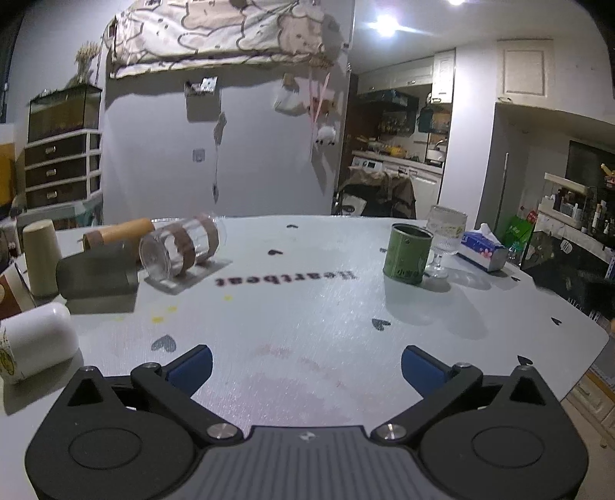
d(the point at (x=430, y=97), the point at (x=231, y=376)) (metres) ... 2.57
the tissue pack at (x=481, y=250) depth from viewpoint (metres) ... 0.54
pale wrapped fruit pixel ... Not found
can see the green tin ... Yes
